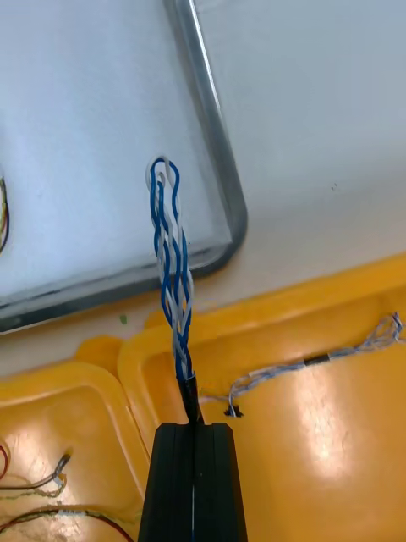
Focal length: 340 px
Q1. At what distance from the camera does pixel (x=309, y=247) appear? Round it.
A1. 26 cm.

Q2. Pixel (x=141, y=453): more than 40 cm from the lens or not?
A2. No.

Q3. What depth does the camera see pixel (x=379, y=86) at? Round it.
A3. 23 cm.

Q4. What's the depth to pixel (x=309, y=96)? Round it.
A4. 24 cm.

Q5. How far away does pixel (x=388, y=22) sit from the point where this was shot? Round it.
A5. 22 cm.

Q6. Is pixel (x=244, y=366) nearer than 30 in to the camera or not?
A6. Yes.

